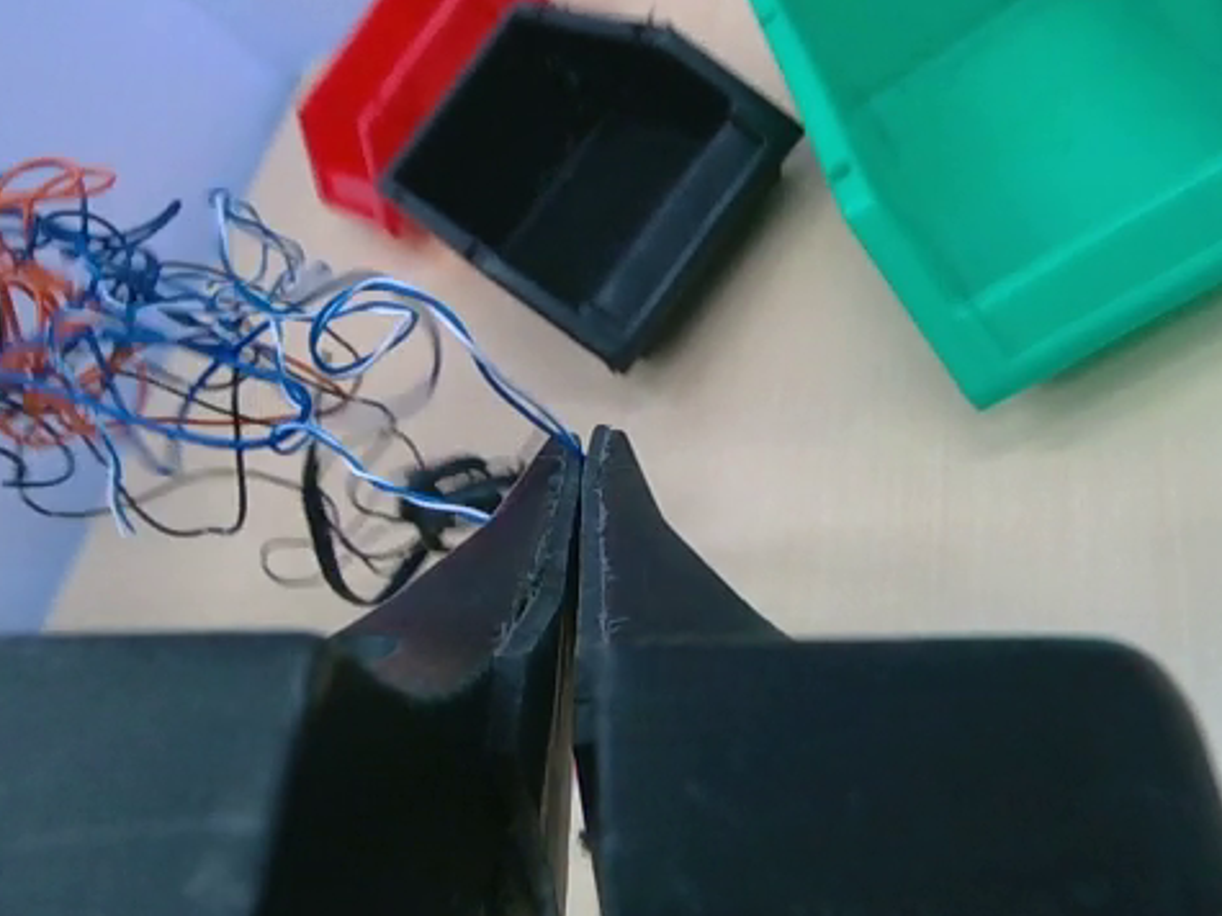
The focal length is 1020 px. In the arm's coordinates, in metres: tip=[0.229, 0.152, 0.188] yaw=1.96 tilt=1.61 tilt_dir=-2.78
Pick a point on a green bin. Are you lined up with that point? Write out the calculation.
Green bin: at (1086, 96)
Where the gripper would land if it went straight down: (1053, 768)
Error right in the picture ≈ 0.076 m
Error up in the picture ≈ 0.199 m
Picture right, in the arm's axes = (cos(yaw), sin(yaw)) = (cos(1.96), sin(1.96)) = (-0.379, 0.925)
Picture up, in the arm's axes = (-sin(yaw), cos(yaw)) = (-0.925, -0.379)
Move = error right × picture right + error up × picture up = 0.076 × (-0.379, 0.925) + 0.199 × (-0.925, -0.379) = (-0.213, -0.005) m
Goal = tip + move = (0.229, 0.152) + (-0.213, -0.005) = (0.016, 0.147) m
Distance to move = √((-0.213)² + (-0.005)²) = 0.213 m
Lined up (within 0.02 m)? 0.213 ≥ 0.02, so no
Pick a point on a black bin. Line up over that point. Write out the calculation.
Black bin: at (595, 165)
Where the gripper would land if it went straight down: (1053, 768)
Error right in the picture ≈ -0.134 m
Error up in the picture ≈ 0.320 m
Picture right, in the arm's axes = (cos(yaw), sin(yaw)) = (cos(1.96), sin(1.96)) = (-0.379, 0.925)
Picture up, in the arm's axes = (-sin(yaw), cos(yaw)) = (-0.925, -0.379)
Move = error right × picture right + error up × picture up = -0.134 × (-0.379, 0.925) + 0.320 × (-0.925, -0.379) = (-0.245, -0.245) m
Goal = tip + move = (0.229, 0.152) + (-0.245, -0.245) = (-0.016, -0.093) m
Distance to move = √((-0.245)² + (-0.245)²) = 0.346 m
Lined up to begin with (within 0.02 m)? 0.346 ≥ 0.02, so no
